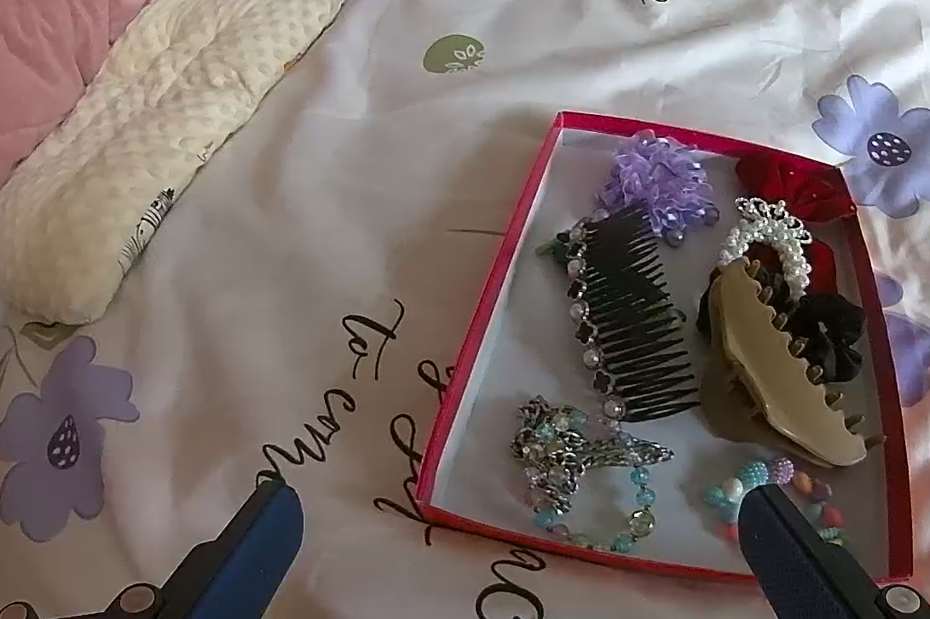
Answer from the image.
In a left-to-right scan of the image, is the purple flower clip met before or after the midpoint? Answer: after
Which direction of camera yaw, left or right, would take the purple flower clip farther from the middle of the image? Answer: left
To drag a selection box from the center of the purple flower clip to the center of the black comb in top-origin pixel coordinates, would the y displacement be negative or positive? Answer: positive
